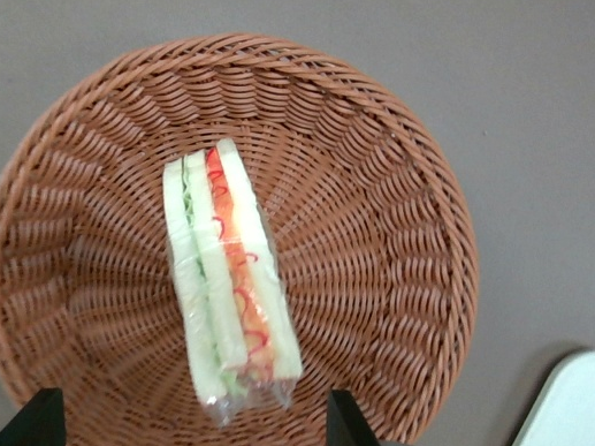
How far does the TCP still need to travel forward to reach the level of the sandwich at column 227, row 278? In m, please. 0.046 m.
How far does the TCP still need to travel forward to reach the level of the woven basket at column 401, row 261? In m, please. 0.133 m.
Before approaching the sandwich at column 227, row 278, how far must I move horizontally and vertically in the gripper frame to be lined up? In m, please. Right 0.010 m, up 0.034 m.
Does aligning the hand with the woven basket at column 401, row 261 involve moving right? Yes.
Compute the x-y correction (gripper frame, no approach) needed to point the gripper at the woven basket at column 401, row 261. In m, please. Right 0.123 m, up 0.026 m.
